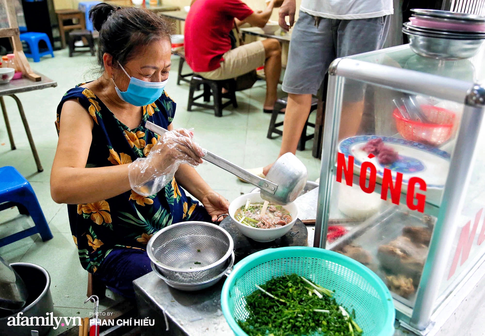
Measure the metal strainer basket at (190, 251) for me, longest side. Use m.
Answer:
0.25
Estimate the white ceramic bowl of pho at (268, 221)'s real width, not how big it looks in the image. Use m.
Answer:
0.21
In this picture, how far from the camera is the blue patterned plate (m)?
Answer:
1.33
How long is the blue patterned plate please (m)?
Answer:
0.27
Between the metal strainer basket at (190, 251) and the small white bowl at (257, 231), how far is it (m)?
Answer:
0.21
